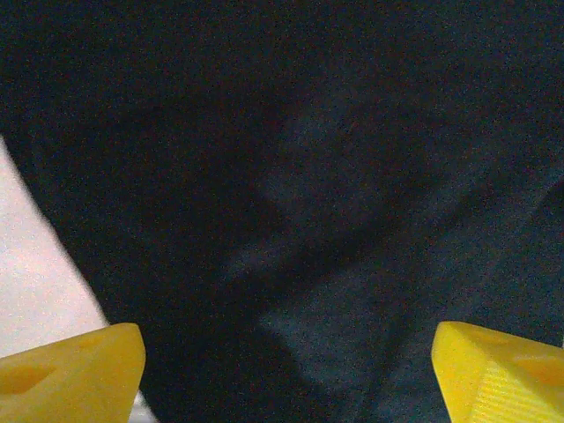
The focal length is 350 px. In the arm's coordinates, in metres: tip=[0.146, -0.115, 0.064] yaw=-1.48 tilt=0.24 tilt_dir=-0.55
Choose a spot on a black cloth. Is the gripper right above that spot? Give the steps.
Black cloth: pixel (259, 178)
Spot straight below the gripper: (270, 268)
Gap right in the image ≈ -0.004 m
Gap up in the image ≈ 0.036 m
Image right, in the arm's axes = (cos(yaw), sin(yaw)) = (cos(-1.48), sin(-1.48)) = (0.091, -0.996)
Image up, in the arm's axes = (-sin(yaw), cos(yaw)) = (0.996, 0.091)
Move = gap right × image right + gap up × image up = -0.004 × (0.091, -0.996) + 0.036 × (0.996, 0.091) = (0.035, 0.007) m
New position = tip + move = (0.146, -0.115) + (0.035, 0.007) = (0.181, -0.108) m
Length of the move = √(0.035² + 0.007²) = 0.036 m
Lined up (within 0.02 m)? 0.036 ≥ 0.02, so no
